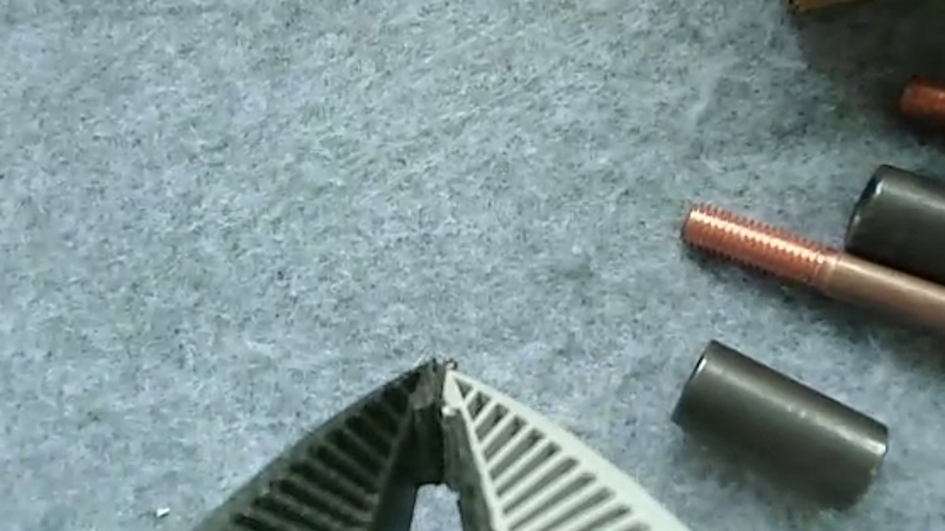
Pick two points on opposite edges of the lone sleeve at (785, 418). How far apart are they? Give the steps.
True size ≈ 1.5 cm
Edges: (765, 459), (803, 383)
Size in the image = √((803 - 765)² + (459 - 383)²) = 85 px
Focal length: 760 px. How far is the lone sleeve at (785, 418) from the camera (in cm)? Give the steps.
Depth = focal length · true size / size in the image = 760 · 1.5 / 85 = 13.4 cm
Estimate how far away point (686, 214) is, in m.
0.165
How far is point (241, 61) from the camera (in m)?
0.199
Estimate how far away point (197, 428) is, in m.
0.178
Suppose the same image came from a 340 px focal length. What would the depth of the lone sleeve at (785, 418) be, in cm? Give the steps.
Depth = focal length · true size / size in the image = 340 · 1.5 / 85 = 6.0 cm
